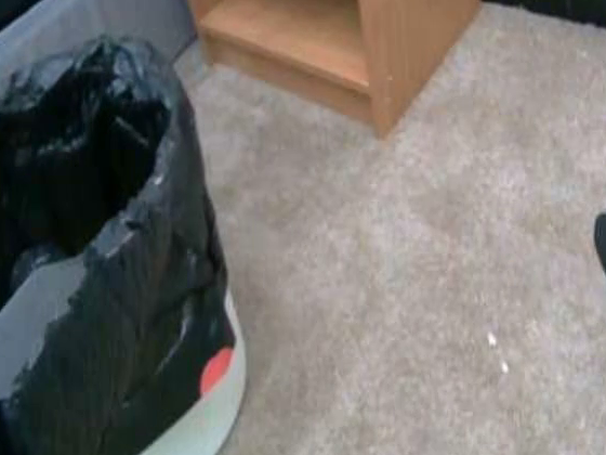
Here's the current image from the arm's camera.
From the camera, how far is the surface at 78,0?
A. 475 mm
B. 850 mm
B

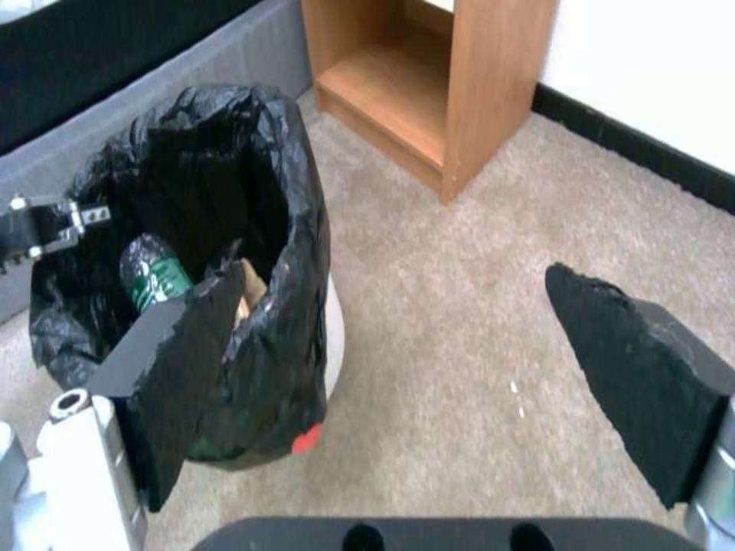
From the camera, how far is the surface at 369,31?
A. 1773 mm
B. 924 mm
B

